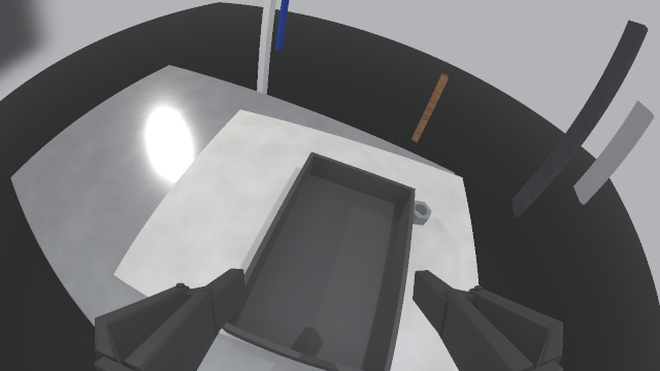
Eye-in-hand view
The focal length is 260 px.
For alignment with the nut, the direction of travel is right.
Taken left-right from the claw, point (78, 248) is located 13.1 inches to the left.
To reach point (341, 275), the hand has to go right.
To line the gripper up with point (360, 356), it needs to move 1.3 inches to the right.
The gripper-frame vertical offset from the gripper line to the nut comes out to 1.1 inches up.
The approach depth from the fingertips to the nut is about 8.7 inches.
